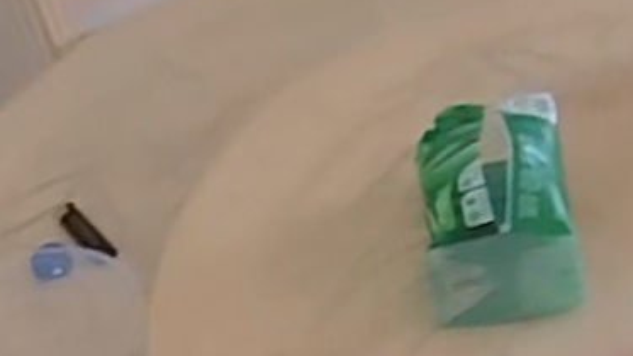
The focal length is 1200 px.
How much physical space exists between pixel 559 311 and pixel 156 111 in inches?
18.59

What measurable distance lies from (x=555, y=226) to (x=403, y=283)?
125mm

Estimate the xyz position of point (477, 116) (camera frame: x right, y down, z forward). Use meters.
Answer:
(0.109, -0.042, 0.804)

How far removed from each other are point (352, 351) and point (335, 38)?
0.406 metres

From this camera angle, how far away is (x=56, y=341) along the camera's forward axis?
840mm

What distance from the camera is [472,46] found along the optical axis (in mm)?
1008

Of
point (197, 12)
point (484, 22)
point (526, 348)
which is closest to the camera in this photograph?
point (526, 348)

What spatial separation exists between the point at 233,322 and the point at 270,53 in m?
0.369

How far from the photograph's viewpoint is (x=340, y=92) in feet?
3.281

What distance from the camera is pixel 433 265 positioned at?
0.748 meters

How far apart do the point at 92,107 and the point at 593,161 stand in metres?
0.490

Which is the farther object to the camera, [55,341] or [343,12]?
[343,12]

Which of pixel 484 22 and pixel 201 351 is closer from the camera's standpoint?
pixel 201 351

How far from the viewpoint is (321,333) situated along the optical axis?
797mm

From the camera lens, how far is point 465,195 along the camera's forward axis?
752 millimetres

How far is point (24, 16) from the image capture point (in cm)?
177.3

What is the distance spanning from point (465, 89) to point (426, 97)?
3.2 centimetres

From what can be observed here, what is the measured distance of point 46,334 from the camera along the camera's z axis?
85.1cm

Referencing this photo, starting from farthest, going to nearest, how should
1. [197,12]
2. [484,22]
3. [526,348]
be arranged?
[197,12] > [484,22] > [526,348]

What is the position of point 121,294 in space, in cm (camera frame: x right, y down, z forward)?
(-13.8, 8.2, 86.4)

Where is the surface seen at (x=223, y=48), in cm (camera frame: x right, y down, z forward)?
(-8.9, -12.5, 115.0)

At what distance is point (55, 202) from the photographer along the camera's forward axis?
3.293 ft
